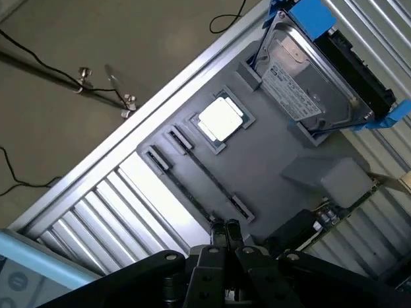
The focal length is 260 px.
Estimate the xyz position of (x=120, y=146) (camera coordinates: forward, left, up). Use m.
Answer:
(0.333, 0.109, 0.010)

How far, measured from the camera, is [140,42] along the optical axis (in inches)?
47.85

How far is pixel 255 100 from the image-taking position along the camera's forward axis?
0.319 metres

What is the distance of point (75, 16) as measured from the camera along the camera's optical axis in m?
1.229

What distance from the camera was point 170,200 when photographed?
0.329 metres

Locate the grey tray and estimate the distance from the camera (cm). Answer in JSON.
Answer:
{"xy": [270, 161], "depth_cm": 31.8}

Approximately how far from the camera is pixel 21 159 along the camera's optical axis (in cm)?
122.6

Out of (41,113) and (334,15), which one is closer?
(334,15)

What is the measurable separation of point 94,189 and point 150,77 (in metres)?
0.968

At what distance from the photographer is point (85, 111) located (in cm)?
122.1

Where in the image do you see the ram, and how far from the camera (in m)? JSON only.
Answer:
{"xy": [211, 172], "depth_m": 0.320}

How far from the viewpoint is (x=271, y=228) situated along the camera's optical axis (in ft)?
1.041

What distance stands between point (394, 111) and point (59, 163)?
1.336 metres

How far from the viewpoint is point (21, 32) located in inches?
48.93

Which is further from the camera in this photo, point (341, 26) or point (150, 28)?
point (150, 28)

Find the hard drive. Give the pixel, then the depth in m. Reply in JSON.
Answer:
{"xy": [310, 75], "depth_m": 0.194}

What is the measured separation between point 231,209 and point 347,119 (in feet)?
0.566

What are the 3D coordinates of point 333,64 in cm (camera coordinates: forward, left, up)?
(17.3, -8.5, 6.0)

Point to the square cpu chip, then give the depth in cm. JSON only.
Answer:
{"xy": [221, 118], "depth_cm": 30.6}

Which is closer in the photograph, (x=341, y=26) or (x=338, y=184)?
(x=338, y=184)

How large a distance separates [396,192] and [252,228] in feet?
0.614
